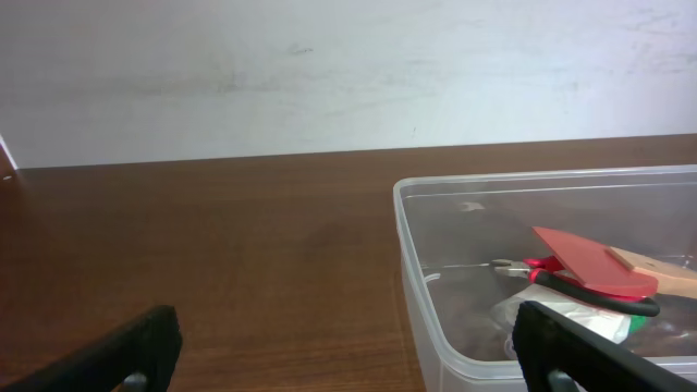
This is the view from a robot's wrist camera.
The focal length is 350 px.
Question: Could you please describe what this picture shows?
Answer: A clear plastic container holding a few items, including a flat red piece with a wooden handle, sits on a brown surface in front of a pale wall, with two dark gripper fingers at the bottom edge.

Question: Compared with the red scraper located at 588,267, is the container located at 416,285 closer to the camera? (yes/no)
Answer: yes

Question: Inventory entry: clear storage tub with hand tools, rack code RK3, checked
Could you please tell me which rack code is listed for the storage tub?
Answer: The listed rack code is RK3.

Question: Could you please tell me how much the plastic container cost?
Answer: Sorry, the photo can't show that.

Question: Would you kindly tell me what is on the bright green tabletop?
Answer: The tabletop is actually brown.

